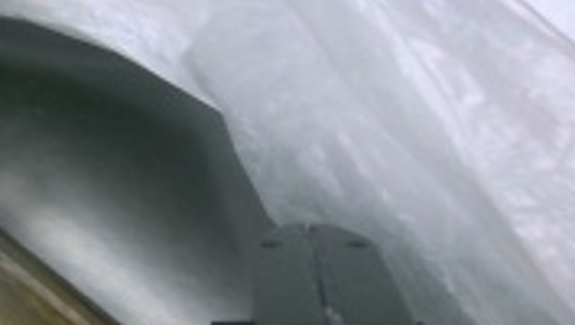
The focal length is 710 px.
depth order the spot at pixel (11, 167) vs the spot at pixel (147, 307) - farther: the spot at pixel (11, 167)
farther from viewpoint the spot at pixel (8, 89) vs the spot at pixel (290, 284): the spot at pixel (8, 89)
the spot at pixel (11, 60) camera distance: 6.5 inches
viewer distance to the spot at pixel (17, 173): 5.3 inches
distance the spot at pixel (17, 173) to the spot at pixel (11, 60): 1.7 inches
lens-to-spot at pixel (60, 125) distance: 5.9 inches
